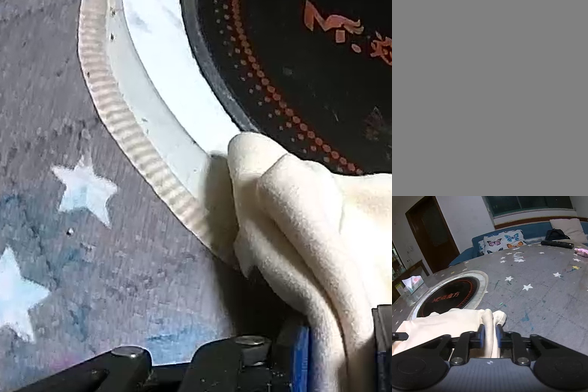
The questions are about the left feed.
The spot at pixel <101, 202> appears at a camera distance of 18 cm.
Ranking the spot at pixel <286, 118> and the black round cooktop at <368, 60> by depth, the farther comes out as the black round cooktop at <368, 60>.
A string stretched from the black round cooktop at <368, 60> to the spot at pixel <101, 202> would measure 17 cm.
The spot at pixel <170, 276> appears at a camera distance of 17 cm.
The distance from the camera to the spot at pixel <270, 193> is 16 cm.
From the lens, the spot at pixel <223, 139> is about 21 cm away.
